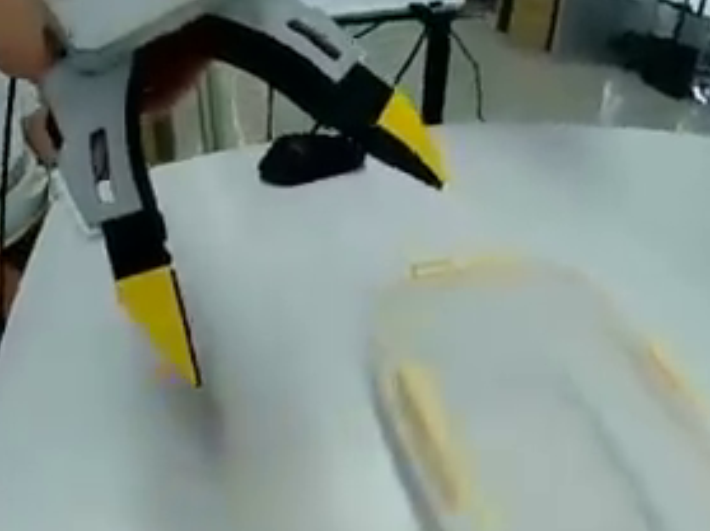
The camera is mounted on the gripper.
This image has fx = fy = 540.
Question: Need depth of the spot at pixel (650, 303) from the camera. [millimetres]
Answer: Around 354 millimetres

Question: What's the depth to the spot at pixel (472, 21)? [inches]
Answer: Around 215.1 inches

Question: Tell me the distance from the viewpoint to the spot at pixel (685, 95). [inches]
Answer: Around 153.2 inches

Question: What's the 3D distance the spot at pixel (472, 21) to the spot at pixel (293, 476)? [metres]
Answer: Around 6.082 metres

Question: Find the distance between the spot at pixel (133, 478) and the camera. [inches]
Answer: Around 9.7 inches

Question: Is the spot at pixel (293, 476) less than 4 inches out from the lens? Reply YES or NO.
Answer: NO

